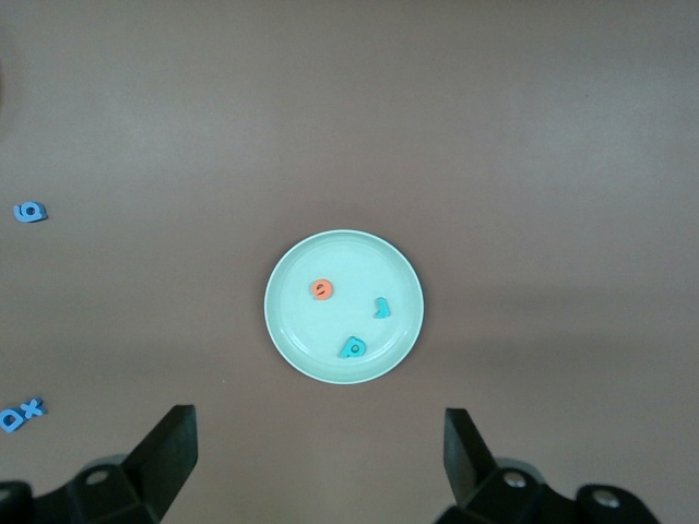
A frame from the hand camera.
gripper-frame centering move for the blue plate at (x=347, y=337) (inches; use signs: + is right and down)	(0.3, 3.2)
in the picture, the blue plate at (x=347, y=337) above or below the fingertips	above
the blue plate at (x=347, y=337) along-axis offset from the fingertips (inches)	15.0
